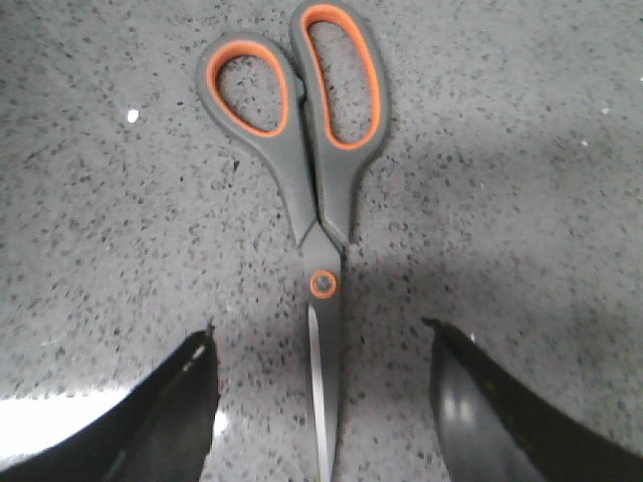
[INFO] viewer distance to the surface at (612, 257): 8.5 in
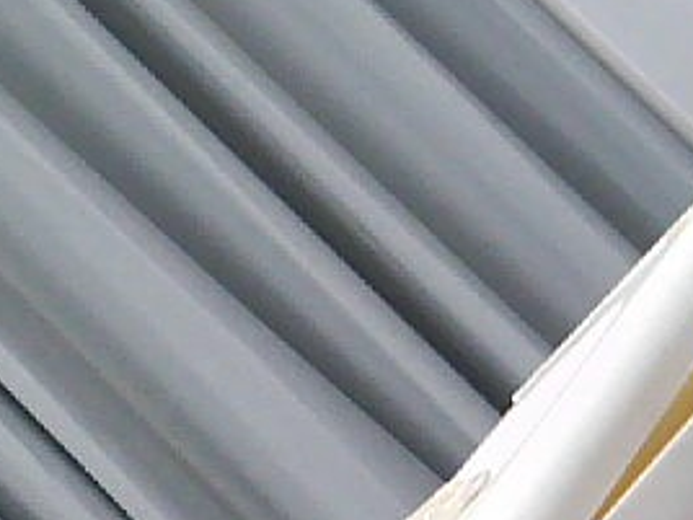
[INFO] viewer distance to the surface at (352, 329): 36.6 in
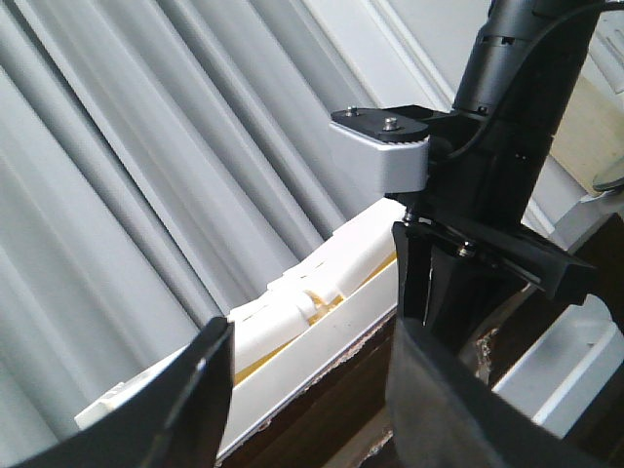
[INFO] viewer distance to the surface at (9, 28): 33.8 in
